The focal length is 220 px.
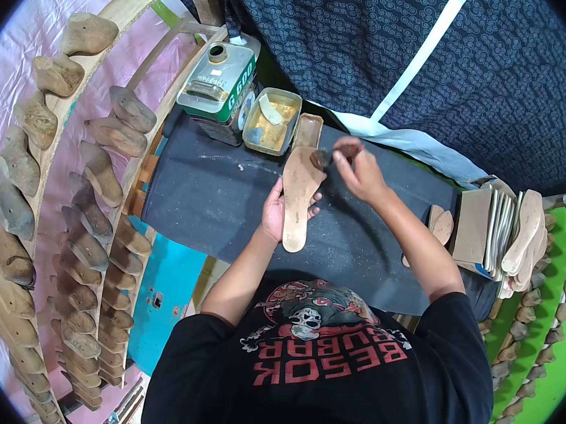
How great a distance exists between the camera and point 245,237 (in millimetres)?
574

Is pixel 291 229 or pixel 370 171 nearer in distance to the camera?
pixel 370 171

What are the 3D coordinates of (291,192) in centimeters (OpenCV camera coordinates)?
(1.8, -4.2, 46.4)

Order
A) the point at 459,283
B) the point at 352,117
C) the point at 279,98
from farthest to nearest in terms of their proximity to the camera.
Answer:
the point at 352,117
the point at 279,98
the point at 459,283

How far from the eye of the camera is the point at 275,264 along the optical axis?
55.9 centimetres

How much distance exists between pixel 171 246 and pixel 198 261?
134mm

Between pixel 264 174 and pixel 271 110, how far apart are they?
185 millimetres

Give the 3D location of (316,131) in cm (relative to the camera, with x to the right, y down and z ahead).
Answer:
(9.1, -22.2, 57.0)

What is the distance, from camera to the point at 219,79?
34.6cm

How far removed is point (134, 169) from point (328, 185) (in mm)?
520

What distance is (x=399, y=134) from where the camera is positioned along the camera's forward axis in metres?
0.70

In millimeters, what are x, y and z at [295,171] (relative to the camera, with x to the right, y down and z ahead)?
(27, -90, 471)

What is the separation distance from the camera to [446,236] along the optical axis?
55.2 centimetres

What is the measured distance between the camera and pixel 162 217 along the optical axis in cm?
55.9

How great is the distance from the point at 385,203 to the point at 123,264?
0.69 meters

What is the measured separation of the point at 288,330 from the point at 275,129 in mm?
495

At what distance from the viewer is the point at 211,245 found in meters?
0.56

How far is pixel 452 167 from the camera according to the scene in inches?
29.33

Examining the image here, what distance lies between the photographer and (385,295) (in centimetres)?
55.2

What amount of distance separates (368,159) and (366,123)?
39.8cm

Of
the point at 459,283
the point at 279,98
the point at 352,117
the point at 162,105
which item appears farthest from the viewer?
the point at 352,117

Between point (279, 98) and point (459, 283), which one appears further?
point (279, 98)
